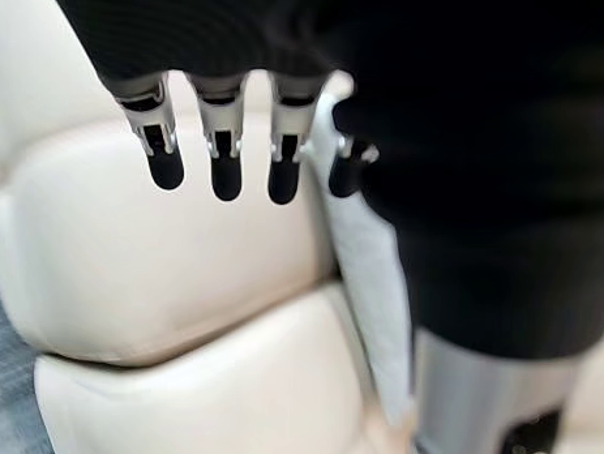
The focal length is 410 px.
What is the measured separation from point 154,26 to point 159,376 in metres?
0.343

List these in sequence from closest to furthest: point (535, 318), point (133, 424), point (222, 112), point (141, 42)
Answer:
point (535, 318), point (141, 42), point (222, 112), point (133, 424)

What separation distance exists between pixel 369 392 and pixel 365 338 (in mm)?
70

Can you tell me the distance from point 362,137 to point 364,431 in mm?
519

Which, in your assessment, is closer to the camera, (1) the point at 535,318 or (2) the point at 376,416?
(1) the point at 535,318

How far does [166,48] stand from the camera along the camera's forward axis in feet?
0.252

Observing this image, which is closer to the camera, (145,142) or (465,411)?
(465,411)

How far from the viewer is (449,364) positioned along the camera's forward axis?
6.4 cm

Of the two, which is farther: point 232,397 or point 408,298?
point 232,397

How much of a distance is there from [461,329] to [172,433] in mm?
362

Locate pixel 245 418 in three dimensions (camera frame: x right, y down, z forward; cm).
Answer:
(-5.4, 18.5, 37.9)

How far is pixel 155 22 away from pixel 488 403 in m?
0.081

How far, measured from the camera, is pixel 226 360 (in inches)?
14.93

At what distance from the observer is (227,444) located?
0.366 m

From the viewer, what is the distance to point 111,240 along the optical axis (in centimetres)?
32.9

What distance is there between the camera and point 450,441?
68mm

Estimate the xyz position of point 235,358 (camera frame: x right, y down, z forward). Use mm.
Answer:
(-65, 128, 385)

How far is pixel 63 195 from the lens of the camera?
32.3 centimetres

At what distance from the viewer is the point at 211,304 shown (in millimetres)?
373

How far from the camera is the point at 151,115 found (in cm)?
13.1

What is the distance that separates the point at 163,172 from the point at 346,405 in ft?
1.327

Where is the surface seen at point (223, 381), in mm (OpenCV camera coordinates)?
(-74, 146, 372)

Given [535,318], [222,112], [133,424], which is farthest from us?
[133,424]
